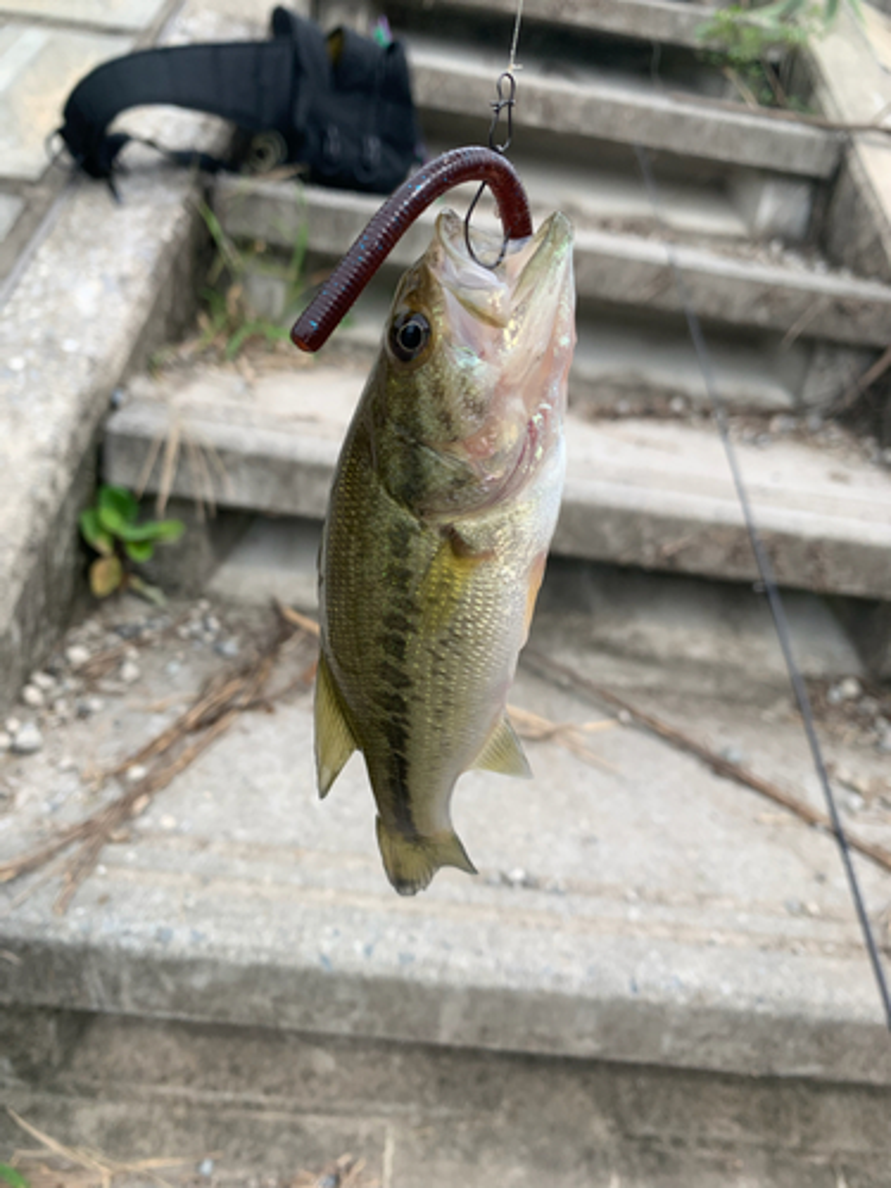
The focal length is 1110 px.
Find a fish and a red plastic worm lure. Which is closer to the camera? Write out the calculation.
Fish: pixel (443, 531), depth ≈ 37.4 cm
Red plastic worm lure: pixel (400, 224), depth ≈ 31.3 cm
Compare the depths: 31.3 < 37.4
Closer to the camera: red plastic worm lure
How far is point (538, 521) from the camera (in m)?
0.39
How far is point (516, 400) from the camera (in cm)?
37.4
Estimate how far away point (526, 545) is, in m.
0.39
